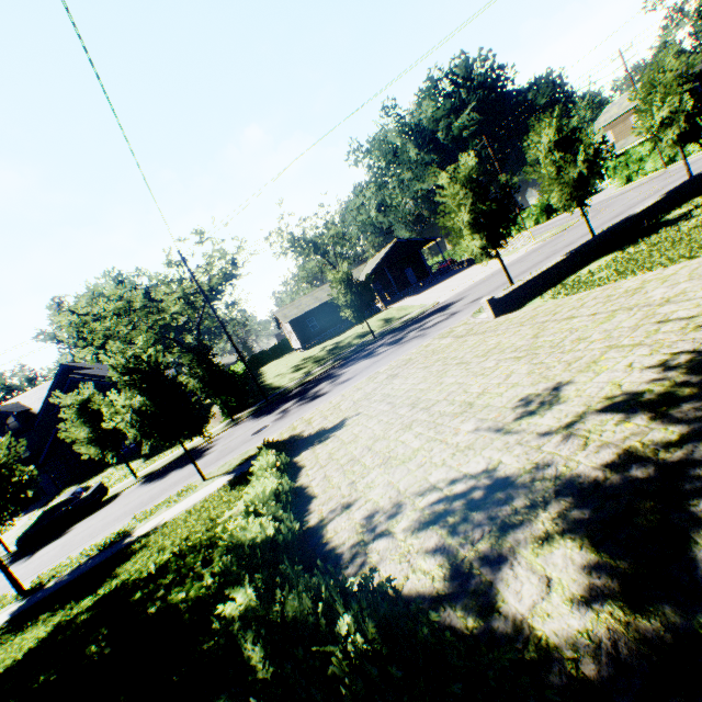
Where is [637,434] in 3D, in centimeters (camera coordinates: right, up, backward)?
(294, -86, -360)

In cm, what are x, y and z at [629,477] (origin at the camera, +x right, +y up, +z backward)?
(253, -115, -319)

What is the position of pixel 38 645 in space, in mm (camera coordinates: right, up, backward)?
(-6022, -5683, -6773)

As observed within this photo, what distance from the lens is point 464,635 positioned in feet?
8.68

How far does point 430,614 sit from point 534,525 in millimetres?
1448

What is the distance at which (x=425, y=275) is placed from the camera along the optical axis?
4812 centimetres

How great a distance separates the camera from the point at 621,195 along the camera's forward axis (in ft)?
109

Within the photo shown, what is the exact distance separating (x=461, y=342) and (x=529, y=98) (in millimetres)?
75013

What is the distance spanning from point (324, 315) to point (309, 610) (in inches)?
1666

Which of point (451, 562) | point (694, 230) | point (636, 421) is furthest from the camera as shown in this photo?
point (694, 230)

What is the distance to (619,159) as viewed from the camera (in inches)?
1505

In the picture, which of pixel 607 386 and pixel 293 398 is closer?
pixel 607 386

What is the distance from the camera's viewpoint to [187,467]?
61.8ft

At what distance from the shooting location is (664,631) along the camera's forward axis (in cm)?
209

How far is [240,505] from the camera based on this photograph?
880 centimetres

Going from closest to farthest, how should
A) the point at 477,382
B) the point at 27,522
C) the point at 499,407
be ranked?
the point at 499,407
the point at 477,382
the point at 27,522

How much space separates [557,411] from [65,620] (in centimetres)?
1042

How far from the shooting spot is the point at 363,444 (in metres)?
8.17

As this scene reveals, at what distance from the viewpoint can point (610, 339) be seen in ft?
20.1

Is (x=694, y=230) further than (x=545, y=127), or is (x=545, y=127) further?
(x=545, y=127)

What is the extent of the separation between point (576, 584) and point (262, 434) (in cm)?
1562

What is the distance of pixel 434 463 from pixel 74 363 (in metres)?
45.7

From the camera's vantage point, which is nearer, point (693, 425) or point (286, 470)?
point (693, 425)
